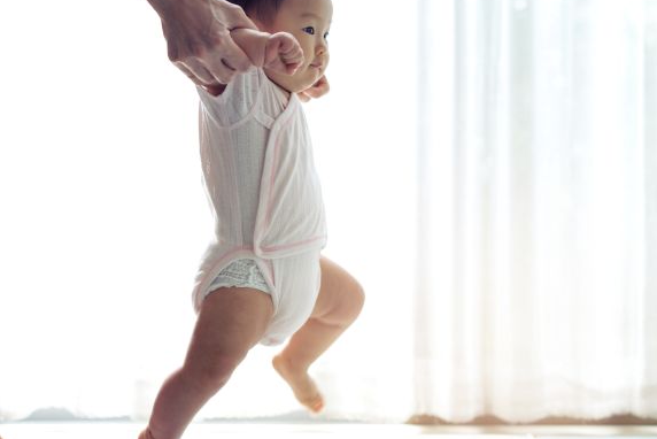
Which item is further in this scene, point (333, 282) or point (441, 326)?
point (441, 326)

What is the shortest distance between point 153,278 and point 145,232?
93 mm

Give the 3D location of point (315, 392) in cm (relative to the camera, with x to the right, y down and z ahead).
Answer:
(-2, 28, 162)

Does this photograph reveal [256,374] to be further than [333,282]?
Yes

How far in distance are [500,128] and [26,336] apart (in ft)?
3.38

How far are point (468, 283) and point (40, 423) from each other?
2.93ft

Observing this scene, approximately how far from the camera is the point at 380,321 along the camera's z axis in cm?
199

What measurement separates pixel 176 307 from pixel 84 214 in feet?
0.86

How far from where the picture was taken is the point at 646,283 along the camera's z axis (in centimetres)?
198

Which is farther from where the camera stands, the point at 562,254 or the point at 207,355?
the point at 562,254

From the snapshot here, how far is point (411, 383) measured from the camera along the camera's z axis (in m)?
1.97

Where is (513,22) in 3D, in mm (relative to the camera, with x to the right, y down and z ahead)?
(366, -388, 1987)

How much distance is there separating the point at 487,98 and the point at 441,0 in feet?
0.69

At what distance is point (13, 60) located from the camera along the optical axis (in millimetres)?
2045

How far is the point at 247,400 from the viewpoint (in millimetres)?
2004

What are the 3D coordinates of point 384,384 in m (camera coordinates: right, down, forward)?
(0.11, 0.32, 1.98)

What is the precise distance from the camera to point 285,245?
4.60 ft

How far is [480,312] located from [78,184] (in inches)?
32.9

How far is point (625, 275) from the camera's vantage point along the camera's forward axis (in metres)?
1.98

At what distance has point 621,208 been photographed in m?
1.98

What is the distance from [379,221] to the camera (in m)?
1.99
